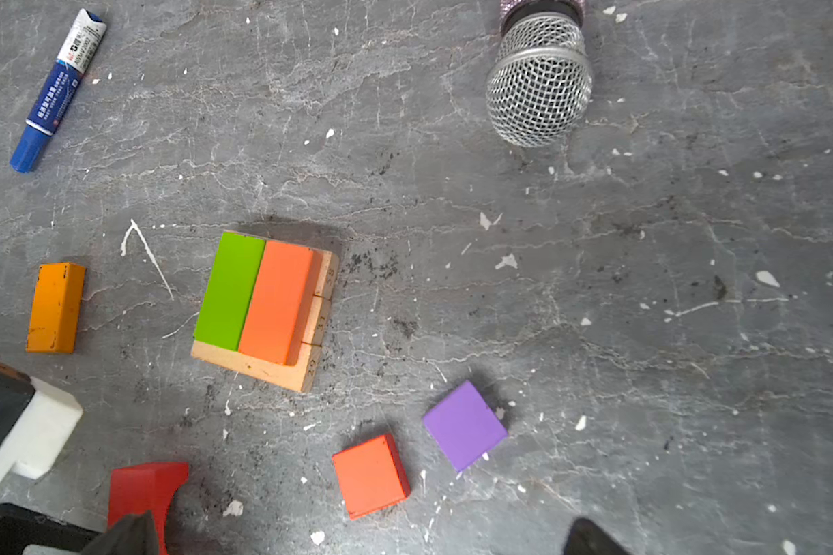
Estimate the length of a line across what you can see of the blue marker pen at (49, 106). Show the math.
Real size ≈ 12.9 cm
Endpoints: (17, 171), (95, 16)
Size in pixels = √((95 − 17)² + (171 − 16)²) = 174 px
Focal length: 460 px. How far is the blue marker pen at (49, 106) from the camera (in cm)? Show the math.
Depth = focal length × real size ÷ size in pixels = 460 × 12.9 ÷ 174 = 34.1 cm
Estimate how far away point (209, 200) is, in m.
0.308
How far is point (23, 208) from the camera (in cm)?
36.2
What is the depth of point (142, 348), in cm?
30.1
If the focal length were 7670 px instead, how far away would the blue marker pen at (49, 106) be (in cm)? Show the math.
Depth = focal length × real size ÷ size in pixels = 7670 × 12.9 ÷ 174 = 568.6 cm
